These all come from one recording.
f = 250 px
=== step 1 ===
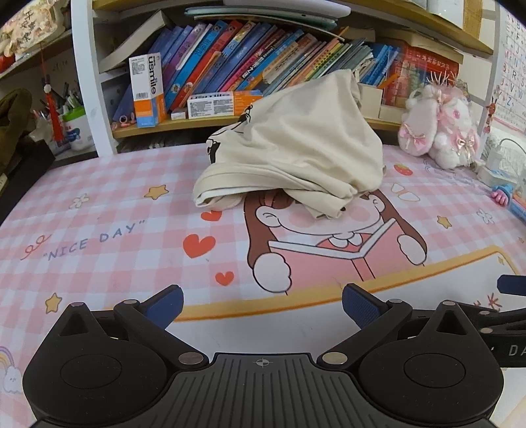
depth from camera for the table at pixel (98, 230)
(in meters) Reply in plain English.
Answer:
Somewhere near 0.255 meters.
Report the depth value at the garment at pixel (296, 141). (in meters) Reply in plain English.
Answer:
Roughly 0.271 meters from the viewpoint.
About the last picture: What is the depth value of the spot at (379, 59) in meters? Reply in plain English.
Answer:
Maybe 0.418 meters.
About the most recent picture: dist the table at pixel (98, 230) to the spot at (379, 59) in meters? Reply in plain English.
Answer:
The distance is about 0.629 meters.
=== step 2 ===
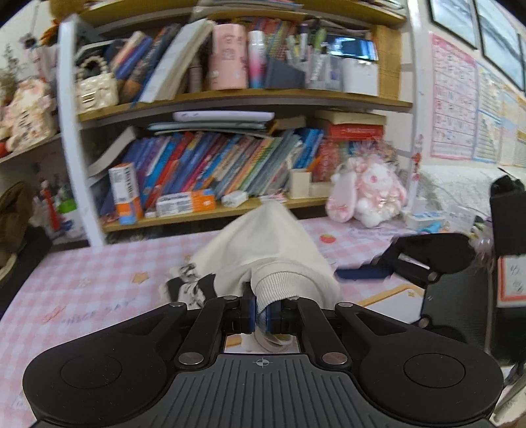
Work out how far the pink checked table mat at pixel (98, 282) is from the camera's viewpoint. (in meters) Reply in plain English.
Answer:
Estimated at 0.404 meters.
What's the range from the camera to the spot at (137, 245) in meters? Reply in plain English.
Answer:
The camera is 0.536 meters from the spot at (137, 245).
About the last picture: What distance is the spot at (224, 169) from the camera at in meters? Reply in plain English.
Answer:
Looks like 0.637 meters.
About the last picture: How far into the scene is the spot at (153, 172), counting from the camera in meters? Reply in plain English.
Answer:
0.581 meters or so.
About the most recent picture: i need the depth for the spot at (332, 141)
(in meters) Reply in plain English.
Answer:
It's about 0.658 meters away.
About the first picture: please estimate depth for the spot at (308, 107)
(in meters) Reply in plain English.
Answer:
That's 0.275 meters.
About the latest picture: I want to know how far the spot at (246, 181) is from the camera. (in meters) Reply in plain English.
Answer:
Maybe 0.656 meters.
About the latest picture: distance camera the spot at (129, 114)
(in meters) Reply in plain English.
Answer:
0.538 meters from the camera.
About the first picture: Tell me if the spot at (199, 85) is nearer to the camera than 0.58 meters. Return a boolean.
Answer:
True
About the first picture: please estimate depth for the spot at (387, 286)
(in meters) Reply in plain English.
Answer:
The depth is 0.204 meters.
